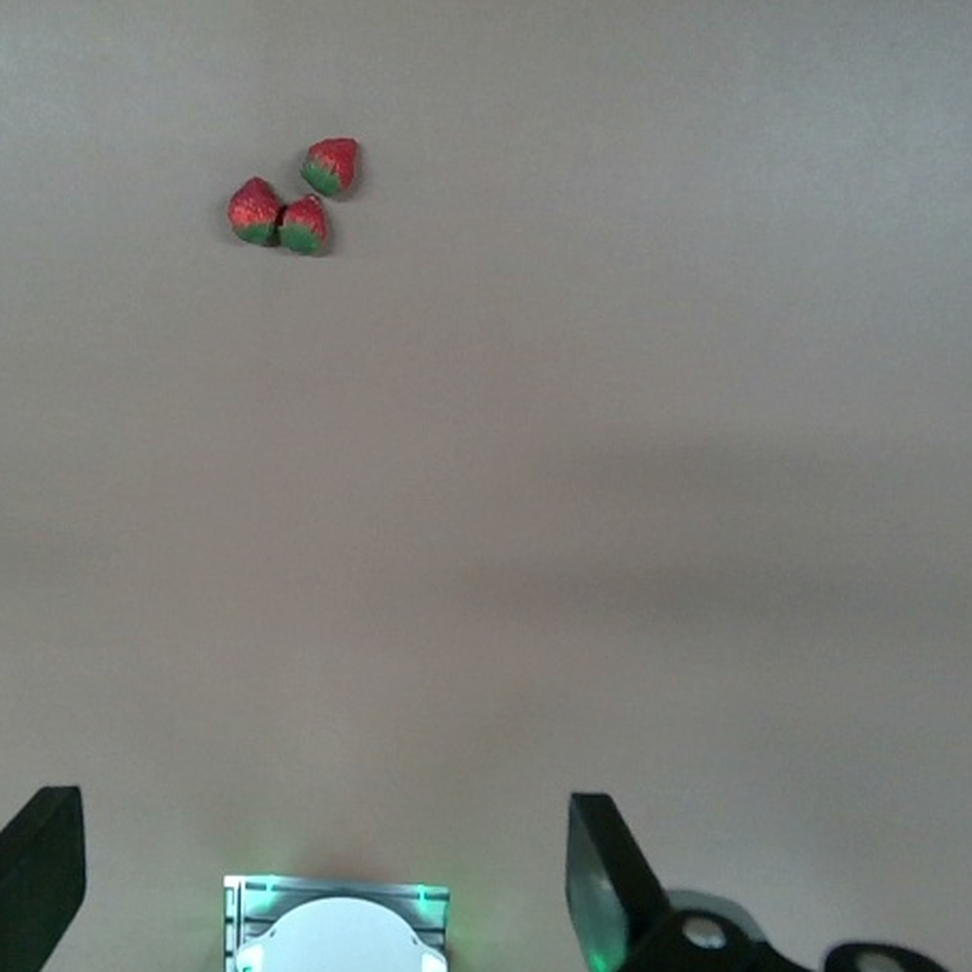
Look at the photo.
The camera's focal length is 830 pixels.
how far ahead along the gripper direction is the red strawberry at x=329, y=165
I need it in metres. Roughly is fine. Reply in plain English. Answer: Only counting the approach direction, the red strawberry at x=329, y=165 is forward of the fingertip plane by 0.38 m.
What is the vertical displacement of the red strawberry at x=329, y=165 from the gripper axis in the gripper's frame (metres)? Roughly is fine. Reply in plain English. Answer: In the end effector frame, the vertical misalignment between the approach axis and the red strawberry at x=329, y=165 is 0.23 m up.
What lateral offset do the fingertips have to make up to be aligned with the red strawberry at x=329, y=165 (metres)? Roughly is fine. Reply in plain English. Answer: The lateral shift required before the jaws line up with the red strawberry at x=329, y=165 is 0.02 m left.
